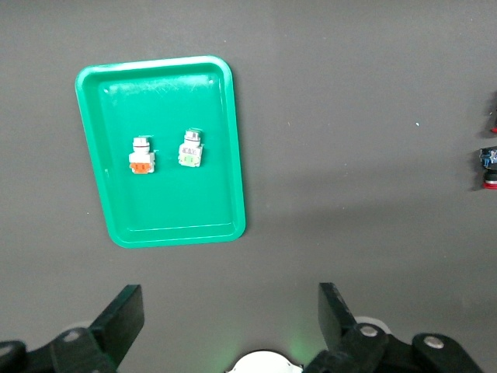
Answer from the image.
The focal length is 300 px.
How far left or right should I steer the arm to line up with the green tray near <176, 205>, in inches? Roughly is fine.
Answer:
5 inches to the left
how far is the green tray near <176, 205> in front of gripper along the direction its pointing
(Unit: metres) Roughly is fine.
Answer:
0.42 metres
